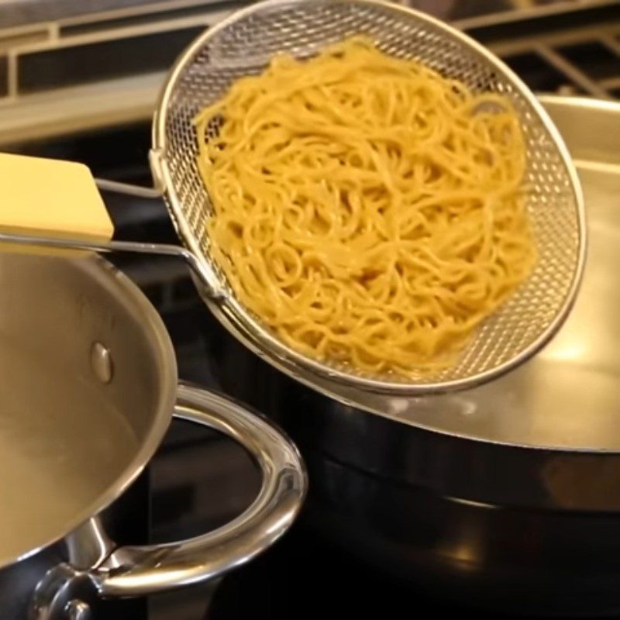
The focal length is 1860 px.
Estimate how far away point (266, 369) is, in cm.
78.7
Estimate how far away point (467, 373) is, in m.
0.892
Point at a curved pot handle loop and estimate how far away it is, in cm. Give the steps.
Position in the image: (228, 537)
Opposite edges: (129, 596), (279, 432)
Size in pixels = sqrt((279 - 129)^2 + (596 - 432)^2) = 222 px
Physical size ≈ 8.2 cm
Depth = focal length * physical size / size in pixels = 1860 * 8.2 / 222 = 68.7 cm
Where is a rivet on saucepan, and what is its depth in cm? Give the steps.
Position in the image: (101, 363)
Opposite edges: (97, 342), (106, 382)
Size in pixels = sqrt((106 - 97)^2 + (382 - 342)^2) = 41 px
Physical size ≈ 1.7 cm
Depth = focal length * physical size / size in pixels = 1860 * 1.7 / 41 = 77.1 cm
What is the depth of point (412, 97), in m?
0.979
